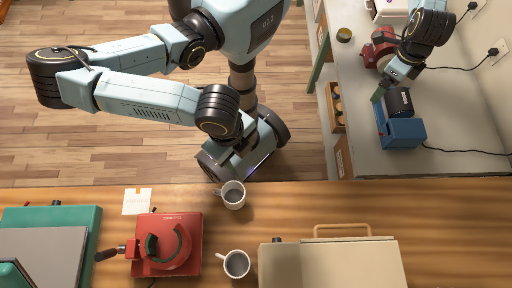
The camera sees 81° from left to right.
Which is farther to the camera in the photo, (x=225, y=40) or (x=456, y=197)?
(x=456, y=197)

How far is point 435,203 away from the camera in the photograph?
1100 mm

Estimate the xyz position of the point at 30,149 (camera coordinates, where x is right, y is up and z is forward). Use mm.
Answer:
(-1578, -38, 2087)

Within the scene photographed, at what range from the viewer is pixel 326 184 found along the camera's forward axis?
43.96 inches

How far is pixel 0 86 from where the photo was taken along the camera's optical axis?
2284 mm

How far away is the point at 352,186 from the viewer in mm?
1117

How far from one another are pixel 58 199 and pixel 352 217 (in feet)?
3.454

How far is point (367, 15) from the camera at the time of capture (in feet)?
4.828

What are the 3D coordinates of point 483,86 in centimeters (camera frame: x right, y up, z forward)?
(99.2, 25.1, 129.9)

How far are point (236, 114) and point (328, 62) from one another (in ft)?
6.403

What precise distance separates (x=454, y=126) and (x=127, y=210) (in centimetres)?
132.4

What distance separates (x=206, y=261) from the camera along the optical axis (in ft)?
3.268

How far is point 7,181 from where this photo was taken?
199.1 cm

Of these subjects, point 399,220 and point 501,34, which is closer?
point 399,220

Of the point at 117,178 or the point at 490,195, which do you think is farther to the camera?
the point at 117,178

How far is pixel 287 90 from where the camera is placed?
7.715 feet

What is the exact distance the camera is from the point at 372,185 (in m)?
1.121

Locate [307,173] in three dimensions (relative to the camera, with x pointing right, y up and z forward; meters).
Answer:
(0.359, -0.206, 2.080)

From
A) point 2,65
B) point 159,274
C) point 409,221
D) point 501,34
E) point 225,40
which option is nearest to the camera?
point 225,40

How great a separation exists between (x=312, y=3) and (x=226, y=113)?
2365mm

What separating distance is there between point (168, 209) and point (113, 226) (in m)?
0.191

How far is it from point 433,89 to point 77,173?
2164 millimetres

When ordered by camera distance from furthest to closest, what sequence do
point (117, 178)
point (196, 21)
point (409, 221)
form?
point (117, 178) > point (409, 221) > point (196, 21)
